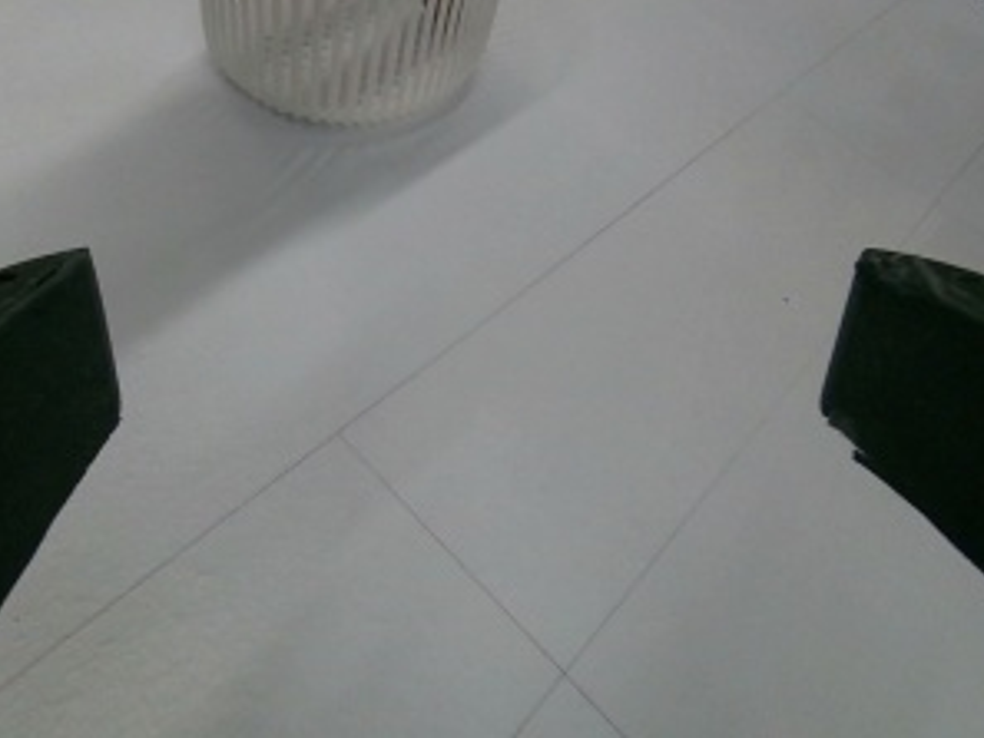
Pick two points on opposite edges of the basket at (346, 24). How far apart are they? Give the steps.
True size ≈ 11.5 cm
Opposite edges: (203, 34), (488, 34)
Size in the image = 488 - 203 = 285 px
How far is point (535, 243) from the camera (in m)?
0.280
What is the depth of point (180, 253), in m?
0.245
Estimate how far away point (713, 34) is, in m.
0.393
